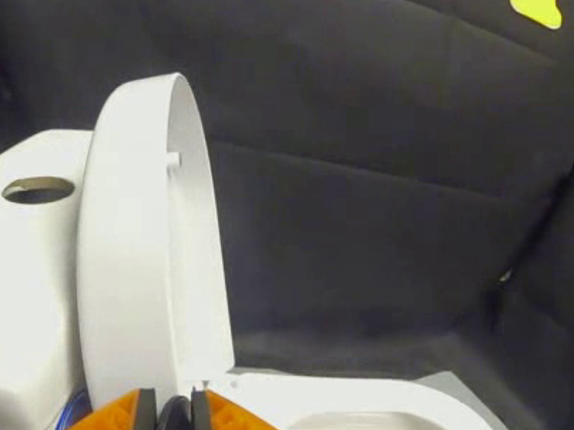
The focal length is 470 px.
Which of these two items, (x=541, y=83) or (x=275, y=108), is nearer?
(x=275, y=108)

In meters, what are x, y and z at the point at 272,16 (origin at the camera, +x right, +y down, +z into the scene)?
(-0.009, -0.397, 0.754)

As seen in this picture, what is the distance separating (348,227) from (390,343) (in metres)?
0.483

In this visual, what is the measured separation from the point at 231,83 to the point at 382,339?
86.6 centimetres

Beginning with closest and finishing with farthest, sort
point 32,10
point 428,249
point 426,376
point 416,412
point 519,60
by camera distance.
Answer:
point 416,412 < point 32,10 < point 519,60 < point 428,249 < point 426,376

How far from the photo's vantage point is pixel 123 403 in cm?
12.5

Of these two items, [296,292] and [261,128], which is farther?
[296,292]

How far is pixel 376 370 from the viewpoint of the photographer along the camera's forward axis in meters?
1.210

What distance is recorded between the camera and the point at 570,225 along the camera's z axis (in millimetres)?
1091

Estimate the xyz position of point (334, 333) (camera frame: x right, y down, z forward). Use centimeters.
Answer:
(13.1, 34.7, 116.7)

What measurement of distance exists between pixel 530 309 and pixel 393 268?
49.7 centimetres

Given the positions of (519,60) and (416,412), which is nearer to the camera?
(416,412)

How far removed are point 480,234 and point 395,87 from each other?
0.491 m

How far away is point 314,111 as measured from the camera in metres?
0.852

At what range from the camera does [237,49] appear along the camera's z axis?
0.768m

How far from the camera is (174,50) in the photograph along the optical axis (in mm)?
745

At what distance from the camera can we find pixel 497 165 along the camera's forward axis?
1011 millimetres

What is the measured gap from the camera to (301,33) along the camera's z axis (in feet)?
2.554

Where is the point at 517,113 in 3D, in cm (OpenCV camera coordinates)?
(54.3, -25.4, 95.8)

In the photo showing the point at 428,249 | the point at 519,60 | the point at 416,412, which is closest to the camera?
the point at 416,412

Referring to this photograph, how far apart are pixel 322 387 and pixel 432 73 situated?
688 millimetres

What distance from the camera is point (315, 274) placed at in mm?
1043

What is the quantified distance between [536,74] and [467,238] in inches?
18.74
